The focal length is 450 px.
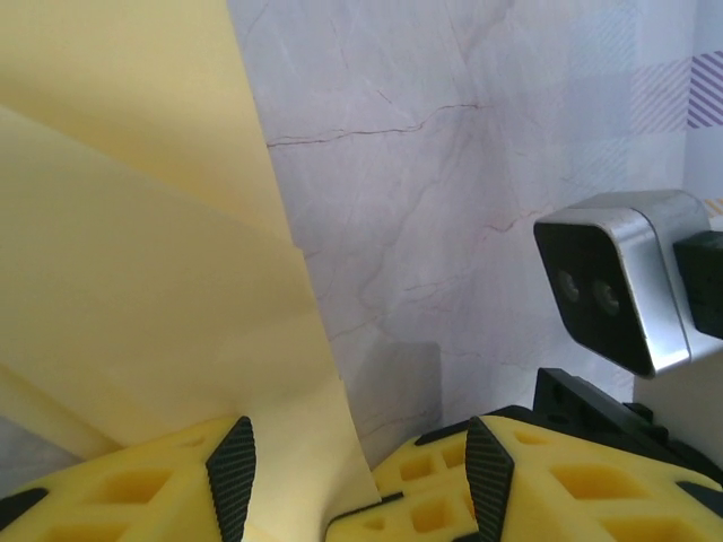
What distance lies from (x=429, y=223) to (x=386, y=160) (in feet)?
0.09

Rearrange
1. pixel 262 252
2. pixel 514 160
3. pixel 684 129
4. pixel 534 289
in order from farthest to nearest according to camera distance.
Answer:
pixel 684 129, pixel 534 289, pixel 514 160, pixel 262 252

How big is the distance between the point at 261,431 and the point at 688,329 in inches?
3.99

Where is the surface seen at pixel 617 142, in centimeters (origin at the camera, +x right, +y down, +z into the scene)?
(18.0, -8.9, 30.1)

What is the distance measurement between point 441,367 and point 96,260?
0.12m

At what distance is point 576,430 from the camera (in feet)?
0.43

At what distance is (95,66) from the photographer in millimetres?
73

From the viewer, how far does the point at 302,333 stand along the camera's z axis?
0.11 meters

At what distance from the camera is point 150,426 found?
0.276 ft

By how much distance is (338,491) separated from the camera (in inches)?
4.61

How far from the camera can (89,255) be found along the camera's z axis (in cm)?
7.4

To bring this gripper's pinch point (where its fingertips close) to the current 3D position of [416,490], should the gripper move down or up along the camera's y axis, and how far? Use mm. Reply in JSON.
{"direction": "down", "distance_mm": 23}

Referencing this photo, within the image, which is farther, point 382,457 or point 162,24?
point 382,457

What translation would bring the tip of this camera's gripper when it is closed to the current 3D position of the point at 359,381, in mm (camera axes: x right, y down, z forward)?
(1, -4, 34)

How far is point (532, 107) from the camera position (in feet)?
0.65

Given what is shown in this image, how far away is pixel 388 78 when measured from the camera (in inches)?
4.94

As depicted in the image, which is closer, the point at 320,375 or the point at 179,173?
the point at 179,173

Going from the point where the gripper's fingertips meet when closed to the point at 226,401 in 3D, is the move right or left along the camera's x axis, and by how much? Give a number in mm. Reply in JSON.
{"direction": "left", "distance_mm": 28}

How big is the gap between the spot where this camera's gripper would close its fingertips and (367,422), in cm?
3.9

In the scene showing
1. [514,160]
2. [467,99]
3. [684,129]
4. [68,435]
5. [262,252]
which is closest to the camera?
[68,435]

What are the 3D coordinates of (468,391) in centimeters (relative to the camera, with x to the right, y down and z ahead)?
(4.4, 4.7, 17.4)

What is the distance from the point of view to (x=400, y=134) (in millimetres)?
132

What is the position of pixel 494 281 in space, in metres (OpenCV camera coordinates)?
(0.057, 0.004, 0.182)

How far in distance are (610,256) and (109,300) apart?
0.349 feet

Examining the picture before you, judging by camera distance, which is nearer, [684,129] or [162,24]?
[162,24]

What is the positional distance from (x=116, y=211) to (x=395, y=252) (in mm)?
79
